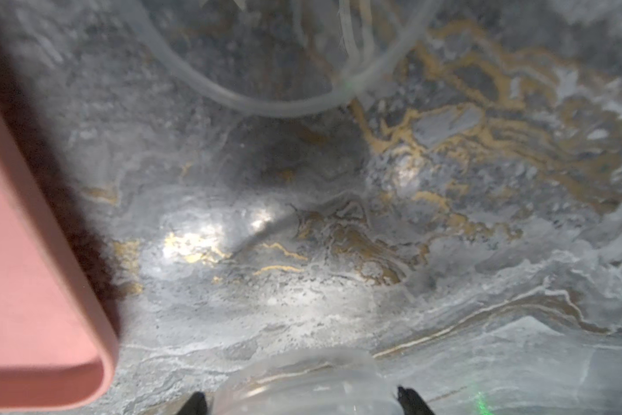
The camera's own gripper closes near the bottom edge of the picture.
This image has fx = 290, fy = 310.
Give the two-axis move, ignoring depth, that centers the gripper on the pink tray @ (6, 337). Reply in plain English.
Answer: Depth aside, aligning with the pink tray needs a move of 11.5 cm to the left and 0.7 cm up.
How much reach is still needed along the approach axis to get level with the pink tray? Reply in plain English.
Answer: The remaining forward travel before the fingers are even with the pink tray is 2.2 cm.
